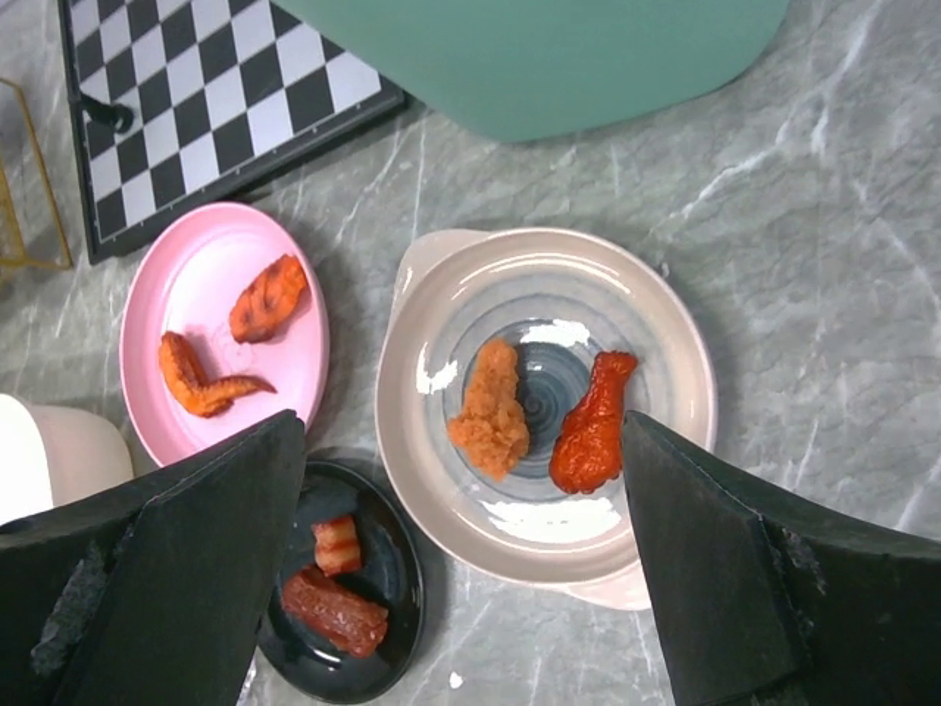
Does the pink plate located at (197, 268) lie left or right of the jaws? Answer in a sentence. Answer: Relative to the end effector, the pink plate located at (197, 268) falls on the left.
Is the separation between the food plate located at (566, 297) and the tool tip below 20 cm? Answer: Yep
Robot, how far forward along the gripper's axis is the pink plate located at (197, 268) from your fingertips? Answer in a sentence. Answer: The along-axis distance from the fingertips to the pink plate located at (197, 268) works out to 24.0 cm.
